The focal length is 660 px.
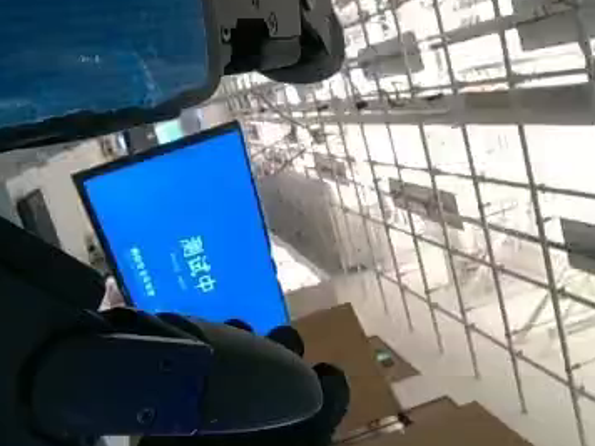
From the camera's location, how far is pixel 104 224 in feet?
4.419

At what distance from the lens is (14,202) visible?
1.139 metres

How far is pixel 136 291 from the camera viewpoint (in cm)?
142.3

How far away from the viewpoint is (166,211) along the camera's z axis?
1.388 meters

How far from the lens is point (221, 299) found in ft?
4.973

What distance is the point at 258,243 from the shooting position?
1504mm

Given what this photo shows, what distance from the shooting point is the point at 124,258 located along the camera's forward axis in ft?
4.553

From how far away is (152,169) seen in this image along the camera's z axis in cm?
134.5
